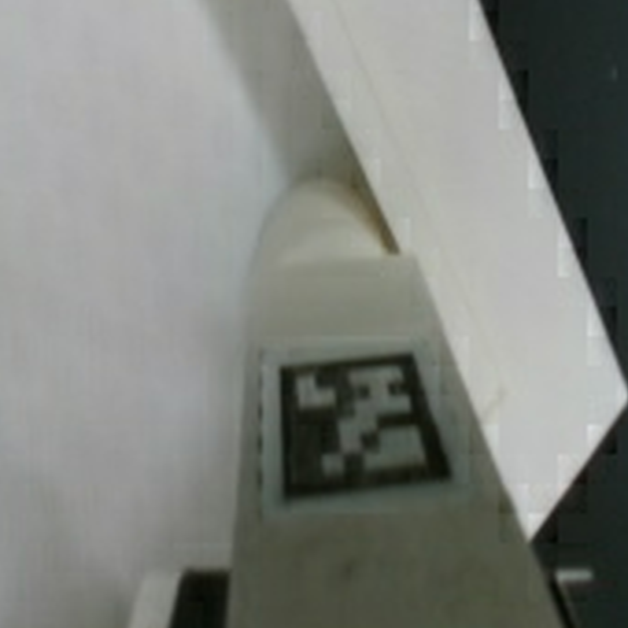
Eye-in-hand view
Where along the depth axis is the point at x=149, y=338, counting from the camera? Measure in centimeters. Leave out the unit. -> 13.8
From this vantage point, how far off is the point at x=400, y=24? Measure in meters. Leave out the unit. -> 0.103
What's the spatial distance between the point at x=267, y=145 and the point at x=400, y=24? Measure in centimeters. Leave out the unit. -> 3.9
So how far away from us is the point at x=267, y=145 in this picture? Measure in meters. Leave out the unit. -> 0.131
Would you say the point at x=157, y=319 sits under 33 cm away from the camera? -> yes
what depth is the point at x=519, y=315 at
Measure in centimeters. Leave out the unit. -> 11.6
